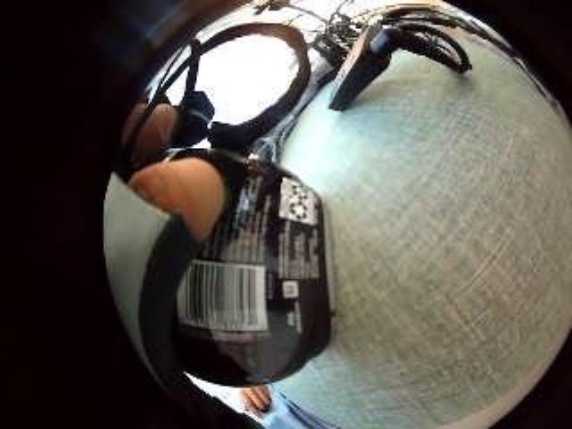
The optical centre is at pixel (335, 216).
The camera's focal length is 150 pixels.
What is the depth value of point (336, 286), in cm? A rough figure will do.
Close to 8 centimetres.
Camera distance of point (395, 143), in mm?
Approximately 75 millimetres.
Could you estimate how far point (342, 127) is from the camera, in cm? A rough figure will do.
Somewhere near 12 centimetres.
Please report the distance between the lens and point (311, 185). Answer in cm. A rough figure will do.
13 centimetres.
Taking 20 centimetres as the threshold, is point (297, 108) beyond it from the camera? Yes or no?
yes
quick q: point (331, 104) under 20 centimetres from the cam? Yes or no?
yes
